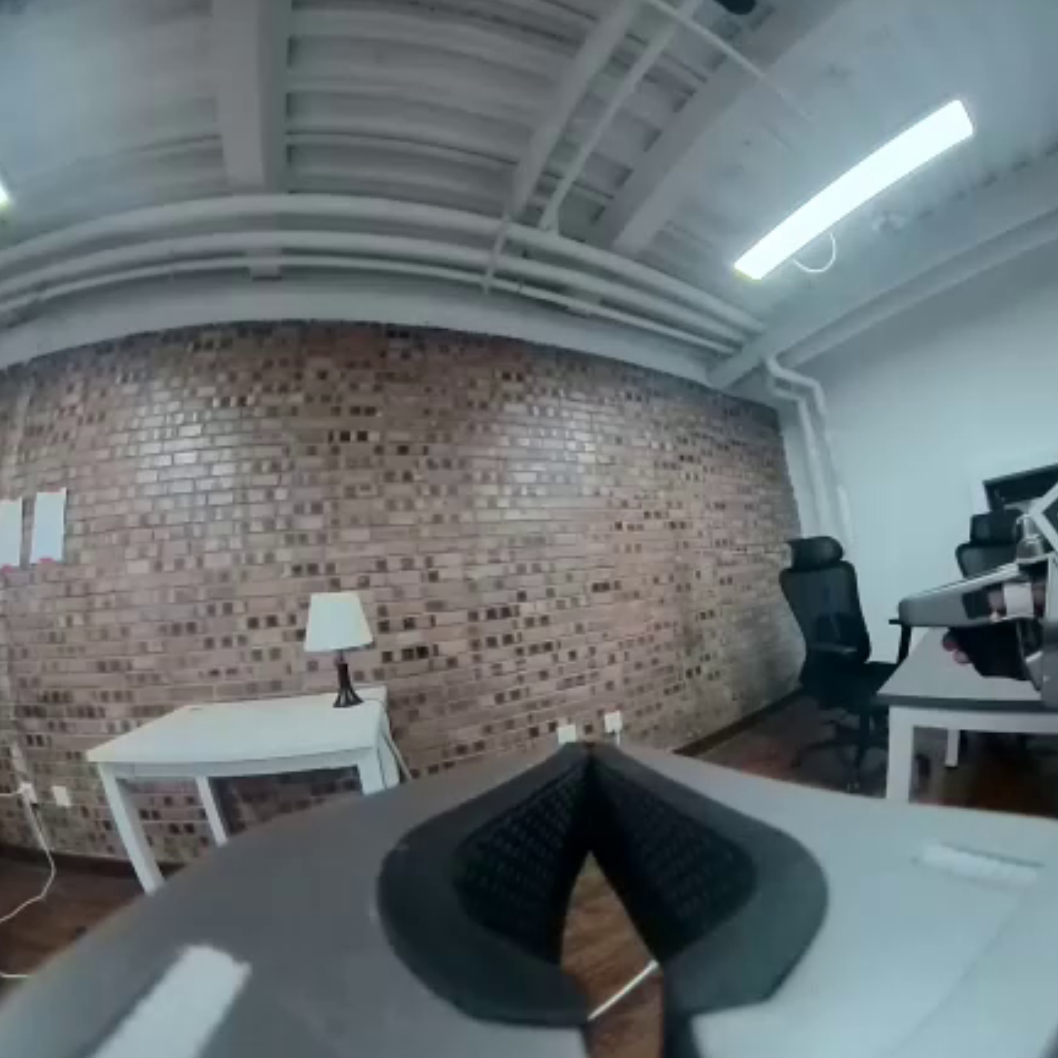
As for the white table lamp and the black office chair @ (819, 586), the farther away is the black office chair.
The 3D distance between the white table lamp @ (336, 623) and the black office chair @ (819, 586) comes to 84.8 inches.
